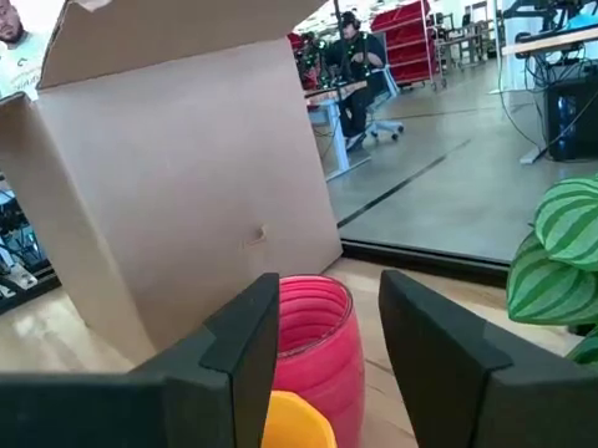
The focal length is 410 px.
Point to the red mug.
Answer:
(315, 336)

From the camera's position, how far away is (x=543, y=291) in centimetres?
20.5

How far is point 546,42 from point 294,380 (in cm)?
183.9

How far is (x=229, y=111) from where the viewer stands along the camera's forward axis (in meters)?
0.401

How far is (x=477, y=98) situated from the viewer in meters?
3.937

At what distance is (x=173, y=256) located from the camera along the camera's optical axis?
37.3 cm

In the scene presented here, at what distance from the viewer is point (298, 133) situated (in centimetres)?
47.1

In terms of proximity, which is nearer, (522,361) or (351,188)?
(522,361)

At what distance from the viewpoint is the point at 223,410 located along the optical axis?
0.053 meters

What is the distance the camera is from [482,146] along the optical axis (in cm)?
314.1

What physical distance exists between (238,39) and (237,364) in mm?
381

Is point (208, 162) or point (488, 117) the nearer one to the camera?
point (208, 162)

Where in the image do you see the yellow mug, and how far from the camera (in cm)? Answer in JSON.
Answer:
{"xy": [297, 421], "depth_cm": 17.7}

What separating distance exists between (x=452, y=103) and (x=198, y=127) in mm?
4193

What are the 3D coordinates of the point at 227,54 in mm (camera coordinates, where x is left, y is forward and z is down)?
(70, 394, -166)

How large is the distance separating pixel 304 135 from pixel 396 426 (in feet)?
1.055

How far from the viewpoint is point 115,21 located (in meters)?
0.258

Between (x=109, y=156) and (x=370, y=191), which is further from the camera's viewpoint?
(x=370, y=191)

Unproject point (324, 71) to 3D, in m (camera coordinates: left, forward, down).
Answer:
(-0.199, 3.148, -1.190)
